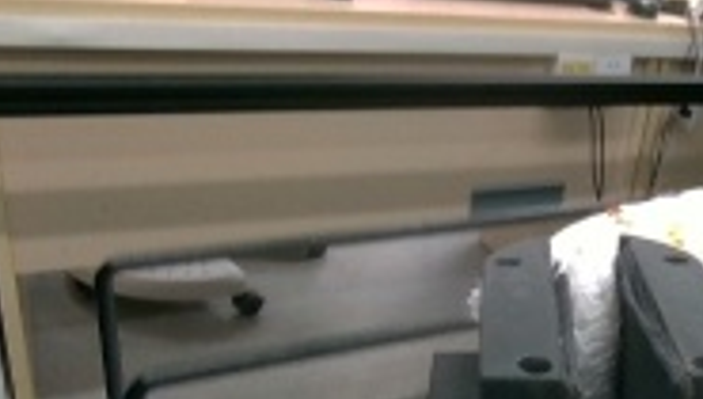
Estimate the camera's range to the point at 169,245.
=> 142 cm
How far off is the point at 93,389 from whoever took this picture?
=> 162 cm
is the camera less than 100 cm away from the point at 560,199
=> No
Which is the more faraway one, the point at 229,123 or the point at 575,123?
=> The point at 575,123
